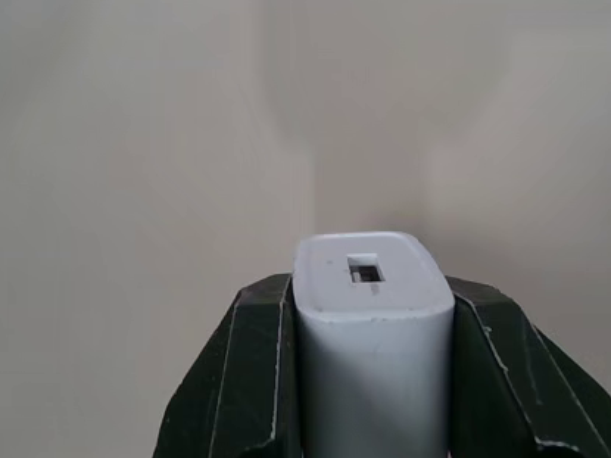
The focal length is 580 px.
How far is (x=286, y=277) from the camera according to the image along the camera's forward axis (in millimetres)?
91

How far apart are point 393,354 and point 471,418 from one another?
12 mm

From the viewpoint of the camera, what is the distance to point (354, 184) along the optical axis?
0.15 m

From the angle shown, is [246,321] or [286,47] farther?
[286,47]

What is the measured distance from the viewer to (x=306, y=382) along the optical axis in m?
0.08

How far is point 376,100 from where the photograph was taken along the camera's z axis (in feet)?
0.47

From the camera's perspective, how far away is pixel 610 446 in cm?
6.1

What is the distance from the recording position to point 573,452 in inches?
2.37

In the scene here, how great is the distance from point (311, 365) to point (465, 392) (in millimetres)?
20

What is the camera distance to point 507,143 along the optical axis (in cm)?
14.6

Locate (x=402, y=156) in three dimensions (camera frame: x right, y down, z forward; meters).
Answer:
(0.024, -0.018, 0.146)

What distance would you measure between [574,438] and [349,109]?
0.327ft

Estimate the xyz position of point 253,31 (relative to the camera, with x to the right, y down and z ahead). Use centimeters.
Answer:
(-1.2, -4.8, 14.2)

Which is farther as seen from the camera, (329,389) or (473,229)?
(473,229)

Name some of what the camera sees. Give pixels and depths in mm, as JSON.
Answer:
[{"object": "white charger", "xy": [373, 321], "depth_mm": 75}]

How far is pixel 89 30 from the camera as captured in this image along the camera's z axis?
14.2 cm

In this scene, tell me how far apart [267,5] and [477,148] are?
63 mm
